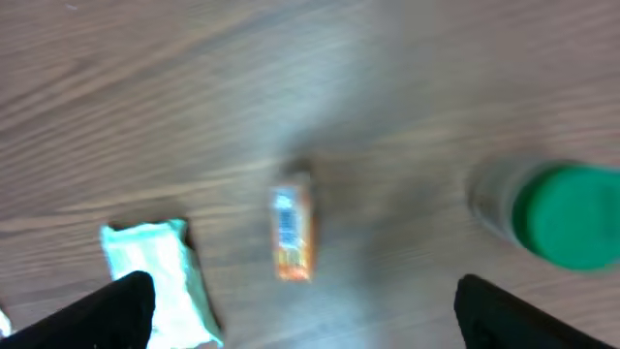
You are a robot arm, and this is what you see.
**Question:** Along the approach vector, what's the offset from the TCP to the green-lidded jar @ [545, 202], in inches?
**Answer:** 3.6 in forward.

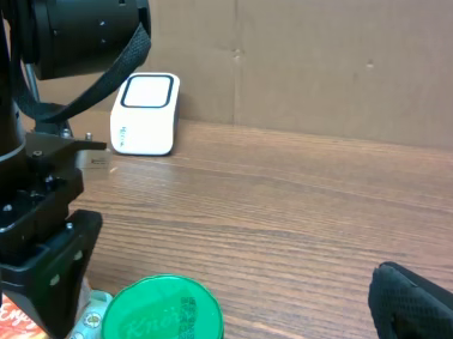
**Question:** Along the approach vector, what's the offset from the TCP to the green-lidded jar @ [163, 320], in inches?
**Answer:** 2.9 in forward.

